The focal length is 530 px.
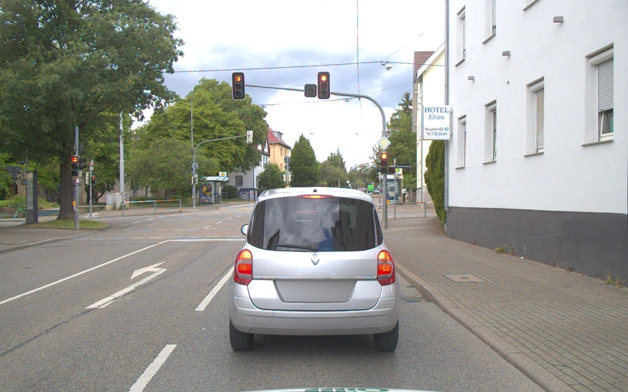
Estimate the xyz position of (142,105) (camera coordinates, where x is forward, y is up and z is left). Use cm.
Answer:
(2945, 466, 983)

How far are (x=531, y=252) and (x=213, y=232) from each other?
42.4ft

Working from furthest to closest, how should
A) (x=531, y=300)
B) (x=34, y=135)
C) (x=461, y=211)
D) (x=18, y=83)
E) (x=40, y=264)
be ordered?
(x=34, y=135), (x=18, y=83), (x=461, y=211), (x=40, y=264), (x=531, y=300)

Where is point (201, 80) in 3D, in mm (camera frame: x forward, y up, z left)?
(72361, 14638, 16036)

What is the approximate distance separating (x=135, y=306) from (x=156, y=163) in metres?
44.6

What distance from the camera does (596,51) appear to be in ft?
28.4

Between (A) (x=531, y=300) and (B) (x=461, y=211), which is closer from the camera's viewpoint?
(A) (x=531, y=300)

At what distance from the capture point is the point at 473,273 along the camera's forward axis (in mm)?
9234

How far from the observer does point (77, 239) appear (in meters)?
18.3

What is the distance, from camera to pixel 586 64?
8.91 metres

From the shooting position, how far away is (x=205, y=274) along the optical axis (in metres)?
9.78

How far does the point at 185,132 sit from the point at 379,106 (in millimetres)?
43033

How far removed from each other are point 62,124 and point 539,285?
23.3m

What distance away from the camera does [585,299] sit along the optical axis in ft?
23.1

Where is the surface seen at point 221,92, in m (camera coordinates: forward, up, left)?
(67.68, 12.25, 12.54)

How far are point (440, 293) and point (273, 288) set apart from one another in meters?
3.78

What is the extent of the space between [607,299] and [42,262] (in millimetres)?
11495

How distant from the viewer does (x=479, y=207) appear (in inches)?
548

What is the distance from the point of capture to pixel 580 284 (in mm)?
8060

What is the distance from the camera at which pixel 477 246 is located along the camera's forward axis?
13.6 meters

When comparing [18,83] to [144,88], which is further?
[144,88]

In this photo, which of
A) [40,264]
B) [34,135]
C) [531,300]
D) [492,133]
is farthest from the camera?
[34,135]
